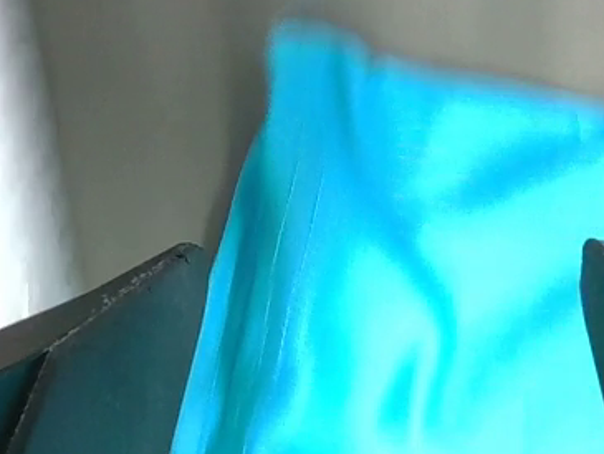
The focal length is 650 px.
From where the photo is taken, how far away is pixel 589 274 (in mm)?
135

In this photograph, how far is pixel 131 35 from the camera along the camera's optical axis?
205 mm

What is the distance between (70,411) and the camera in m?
0.095

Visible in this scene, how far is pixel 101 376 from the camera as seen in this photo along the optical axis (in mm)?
104

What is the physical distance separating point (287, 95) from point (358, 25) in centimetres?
3.2

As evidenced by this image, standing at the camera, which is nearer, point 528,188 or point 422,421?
point 528,188

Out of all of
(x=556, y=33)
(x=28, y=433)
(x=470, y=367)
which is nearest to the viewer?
(x=28, y=433)

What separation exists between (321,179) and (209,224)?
0.134ft

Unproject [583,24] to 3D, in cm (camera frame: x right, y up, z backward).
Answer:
(9.4, 6.8, -20.2)

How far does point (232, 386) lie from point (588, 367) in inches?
5.19

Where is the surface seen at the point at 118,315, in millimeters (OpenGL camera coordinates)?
(-29, -14, -109)

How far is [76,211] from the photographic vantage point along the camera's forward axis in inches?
8.74

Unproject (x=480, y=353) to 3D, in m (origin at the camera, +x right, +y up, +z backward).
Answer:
(0.065, -0.046, -0.234)

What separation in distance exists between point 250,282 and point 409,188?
6.3cm

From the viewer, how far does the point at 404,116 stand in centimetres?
21.0

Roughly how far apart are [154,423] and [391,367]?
0.126 meters

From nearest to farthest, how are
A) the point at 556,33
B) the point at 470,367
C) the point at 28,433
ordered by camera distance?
1. the point at 28,433
2. the point at 556,33
3. the point at 470,367

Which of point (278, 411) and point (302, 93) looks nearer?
point (302, 93)

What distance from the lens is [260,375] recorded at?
0.769 ft

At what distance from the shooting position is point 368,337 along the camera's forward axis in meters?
0.233

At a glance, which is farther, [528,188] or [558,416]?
[558,416]

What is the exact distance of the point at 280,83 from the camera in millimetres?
209

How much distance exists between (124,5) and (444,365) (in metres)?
0.163
